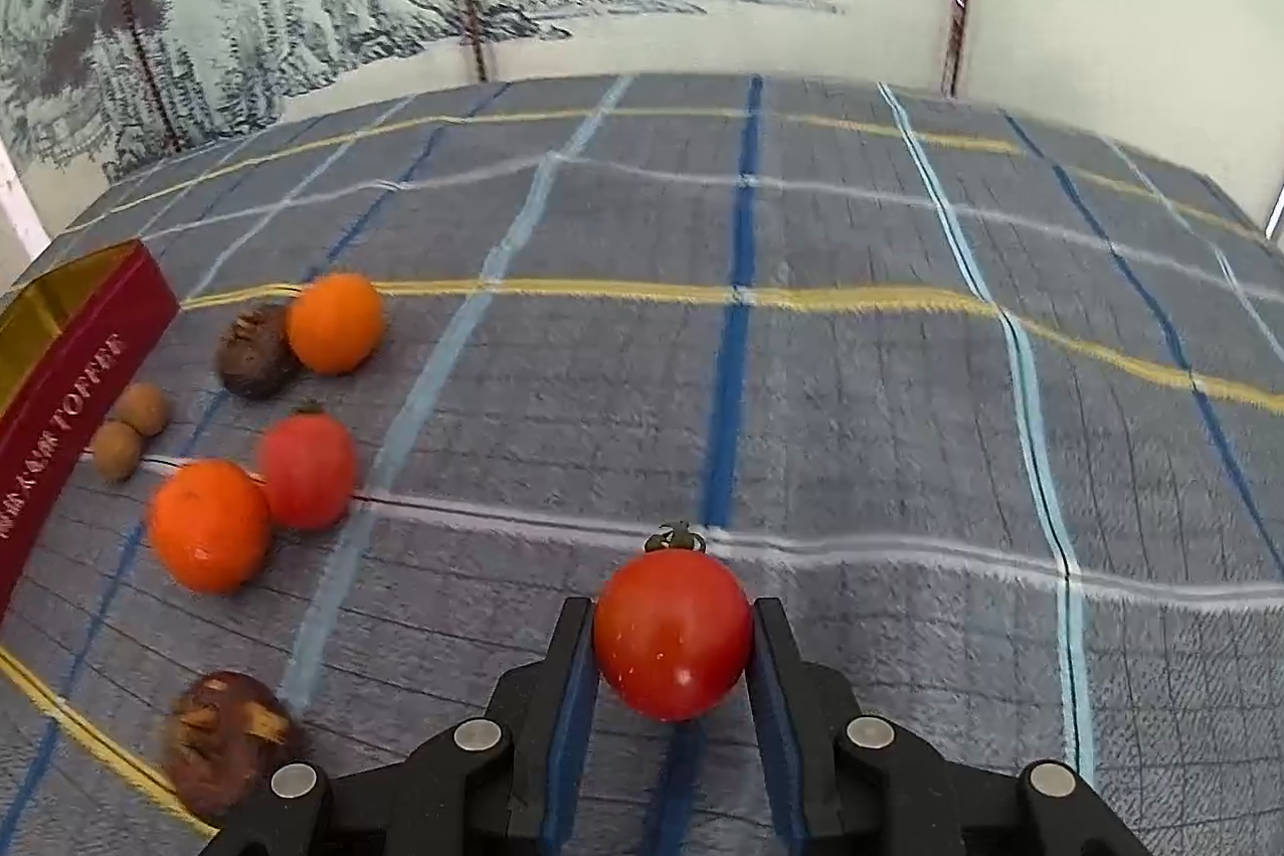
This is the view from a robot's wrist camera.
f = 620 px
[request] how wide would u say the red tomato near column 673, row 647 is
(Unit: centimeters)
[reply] about 3cm
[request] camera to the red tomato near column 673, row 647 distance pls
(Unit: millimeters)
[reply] about 99mm
